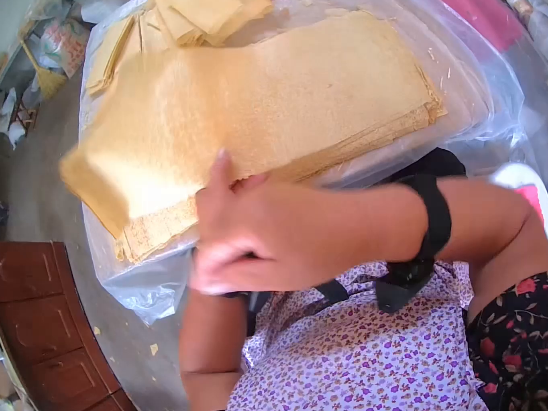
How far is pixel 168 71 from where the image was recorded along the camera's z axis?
34.4 centimetres

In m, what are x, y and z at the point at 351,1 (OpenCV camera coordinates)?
(0.170, -0.504, 0.428)

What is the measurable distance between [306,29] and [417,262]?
501 millimetres

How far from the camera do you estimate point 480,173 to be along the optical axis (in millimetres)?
534

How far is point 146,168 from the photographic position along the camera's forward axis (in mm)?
317

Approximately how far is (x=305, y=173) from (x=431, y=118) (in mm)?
261

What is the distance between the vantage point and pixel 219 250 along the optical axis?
171 mm

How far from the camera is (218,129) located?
13.91 inches

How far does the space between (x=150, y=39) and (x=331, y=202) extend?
0.723 meters

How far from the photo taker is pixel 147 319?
2.551 ft

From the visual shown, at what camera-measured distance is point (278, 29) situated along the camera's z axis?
44.2cm

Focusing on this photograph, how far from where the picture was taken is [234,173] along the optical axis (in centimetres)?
34.2

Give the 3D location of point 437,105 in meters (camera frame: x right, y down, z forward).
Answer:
(0.303, -0.191, 0.363)

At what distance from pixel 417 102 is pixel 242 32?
411 millimetres

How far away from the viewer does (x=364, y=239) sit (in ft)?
0.516

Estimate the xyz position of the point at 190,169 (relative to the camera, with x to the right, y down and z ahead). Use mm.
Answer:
(-115, -49, 323)
